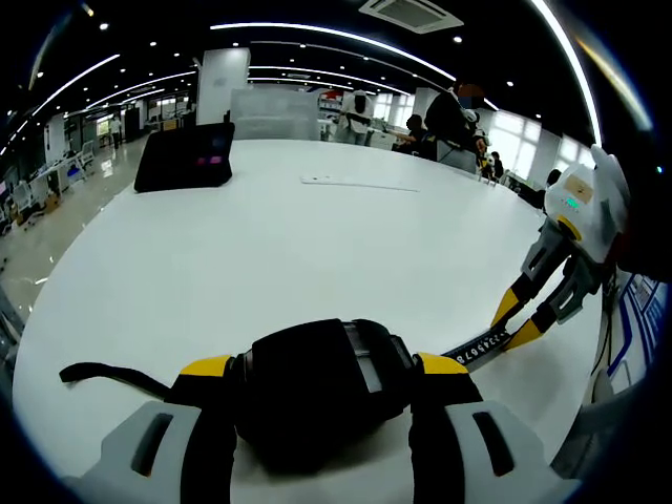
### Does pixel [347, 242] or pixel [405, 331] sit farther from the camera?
Pixel [347, 242], by depth.

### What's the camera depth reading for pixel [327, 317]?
Maybe 18.7 centimetres.

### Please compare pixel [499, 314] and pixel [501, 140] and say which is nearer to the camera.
Pixel [499, 314], I think.

